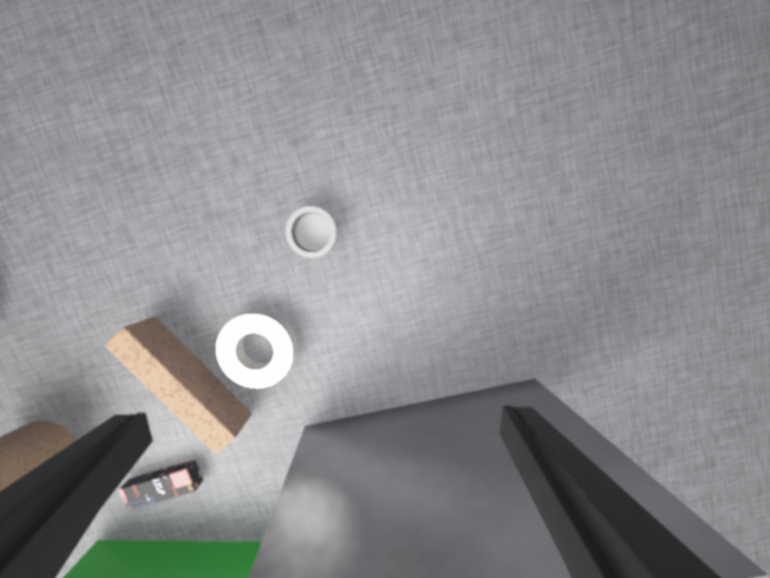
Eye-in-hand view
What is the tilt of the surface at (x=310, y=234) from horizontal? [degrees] approx. 0°
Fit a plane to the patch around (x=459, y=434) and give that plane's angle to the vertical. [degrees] approx. 0°
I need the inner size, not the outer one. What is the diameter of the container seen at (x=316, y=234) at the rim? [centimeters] approx. 3.1 cm
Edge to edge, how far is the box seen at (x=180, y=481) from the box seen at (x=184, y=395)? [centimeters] approx. 4.8 cm
